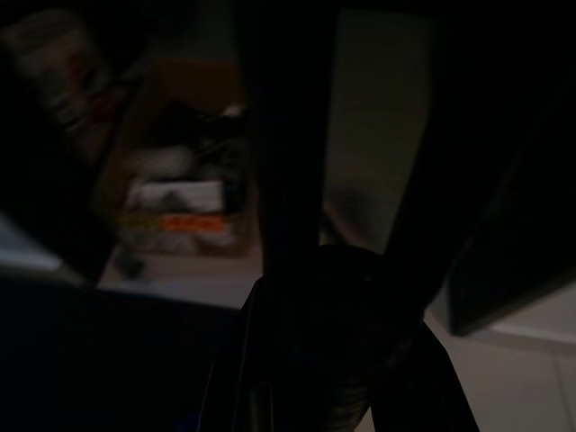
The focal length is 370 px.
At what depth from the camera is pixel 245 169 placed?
63.9cm

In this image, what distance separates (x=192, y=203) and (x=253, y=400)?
552 mm

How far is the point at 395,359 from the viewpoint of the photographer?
6.4cm

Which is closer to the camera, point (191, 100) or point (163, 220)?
point (163, 220)

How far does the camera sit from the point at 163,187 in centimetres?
60.3

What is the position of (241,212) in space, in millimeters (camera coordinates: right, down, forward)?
(-75, 1, 575)

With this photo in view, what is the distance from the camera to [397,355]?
0.06m

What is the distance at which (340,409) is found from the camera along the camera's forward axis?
0.07m

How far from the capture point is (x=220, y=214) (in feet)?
1.76

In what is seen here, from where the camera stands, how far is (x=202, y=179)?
613 millimetres

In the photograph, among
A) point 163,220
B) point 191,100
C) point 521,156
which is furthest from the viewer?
point 191,100

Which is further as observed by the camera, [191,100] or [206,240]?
[191,100]

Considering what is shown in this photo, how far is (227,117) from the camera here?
2.450 ft

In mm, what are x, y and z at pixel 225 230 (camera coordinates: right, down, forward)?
(-98, 29, 560)

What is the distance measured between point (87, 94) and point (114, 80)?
0.09 metres

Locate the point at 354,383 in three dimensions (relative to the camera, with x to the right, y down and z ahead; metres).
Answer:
(0.012, 0.031, 0.064)

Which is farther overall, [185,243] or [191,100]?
[191,100]

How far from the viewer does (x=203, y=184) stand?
59.2 centimetres

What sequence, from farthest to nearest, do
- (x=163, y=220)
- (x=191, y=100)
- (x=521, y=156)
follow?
(x=191, y=100), (x=163, y=220), (x=521, y=156)

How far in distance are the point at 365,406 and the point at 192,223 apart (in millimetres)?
500

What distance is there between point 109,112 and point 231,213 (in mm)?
424

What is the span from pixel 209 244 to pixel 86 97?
414mm
